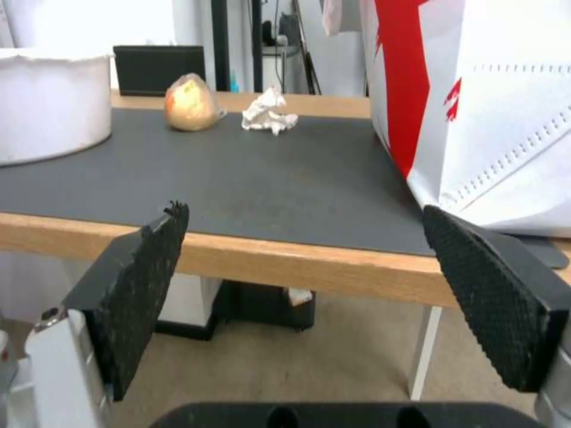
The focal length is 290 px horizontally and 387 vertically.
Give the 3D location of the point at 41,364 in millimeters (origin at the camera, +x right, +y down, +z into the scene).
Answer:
(-55, 26, 65)

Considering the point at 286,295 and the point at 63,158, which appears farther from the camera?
the point at 286,295

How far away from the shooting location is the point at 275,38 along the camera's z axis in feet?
6.88

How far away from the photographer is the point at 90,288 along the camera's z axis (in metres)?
0.08

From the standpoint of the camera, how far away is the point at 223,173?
1.126 ft

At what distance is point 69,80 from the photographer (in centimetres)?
35.2

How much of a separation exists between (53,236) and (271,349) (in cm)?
96.0

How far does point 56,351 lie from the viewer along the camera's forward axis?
6.6 centimetres

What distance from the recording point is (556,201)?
0.21m

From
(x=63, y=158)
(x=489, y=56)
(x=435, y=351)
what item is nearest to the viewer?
(x=489, y=56)

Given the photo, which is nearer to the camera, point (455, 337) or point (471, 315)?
point (471, 315)

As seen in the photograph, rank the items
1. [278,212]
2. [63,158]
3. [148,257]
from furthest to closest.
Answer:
[63,158]
[278,212]
[148,257]

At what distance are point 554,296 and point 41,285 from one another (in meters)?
1.58

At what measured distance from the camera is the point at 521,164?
0.21m

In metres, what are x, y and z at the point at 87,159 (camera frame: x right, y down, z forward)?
(-0.255, -0.052, 0.374)

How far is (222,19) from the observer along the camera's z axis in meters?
0.93

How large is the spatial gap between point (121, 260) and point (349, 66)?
3.02 m

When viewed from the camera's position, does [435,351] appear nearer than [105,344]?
No

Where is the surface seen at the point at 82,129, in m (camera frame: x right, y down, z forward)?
(-0.269, -0.083, 0.384)

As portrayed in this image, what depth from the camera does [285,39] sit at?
2.20 metres

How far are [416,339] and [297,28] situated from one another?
6.848ft

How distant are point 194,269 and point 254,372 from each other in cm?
90.7

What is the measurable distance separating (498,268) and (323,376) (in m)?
1.07
